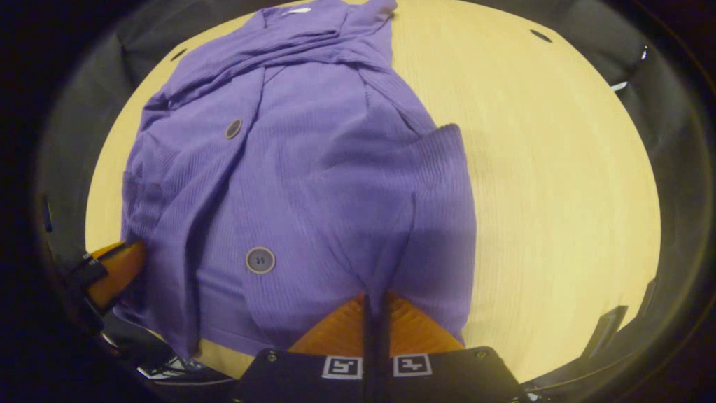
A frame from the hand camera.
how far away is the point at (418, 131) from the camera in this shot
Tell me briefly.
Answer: 141 millimetres or so.
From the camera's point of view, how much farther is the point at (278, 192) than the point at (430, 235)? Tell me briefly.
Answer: The point at (278, 192) is 20 millimetres farther back.
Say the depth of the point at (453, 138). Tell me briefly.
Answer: I'd say 129 millimetres.
